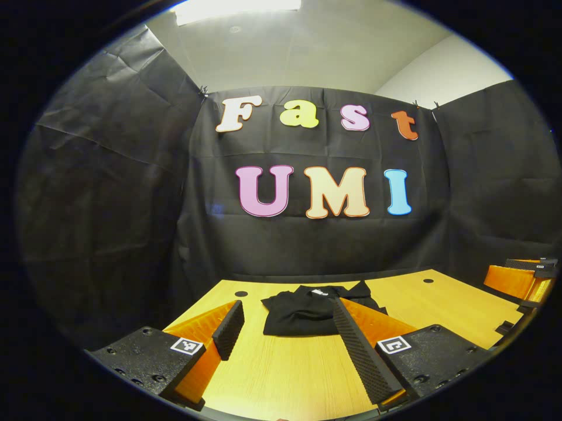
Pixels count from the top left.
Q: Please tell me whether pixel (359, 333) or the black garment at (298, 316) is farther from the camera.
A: The black garment at (298, 316).
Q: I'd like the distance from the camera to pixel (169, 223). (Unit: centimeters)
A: 79.4 centimeters.
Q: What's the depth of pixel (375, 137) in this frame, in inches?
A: 34.5 inches.
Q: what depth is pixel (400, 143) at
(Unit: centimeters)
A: 85.7 centimeters.
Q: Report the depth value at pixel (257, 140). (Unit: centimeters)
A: 95.8 centimeters.
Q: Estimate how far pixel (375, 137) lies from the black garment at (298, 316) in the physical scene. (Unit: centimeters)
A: 104.0 centimeters.
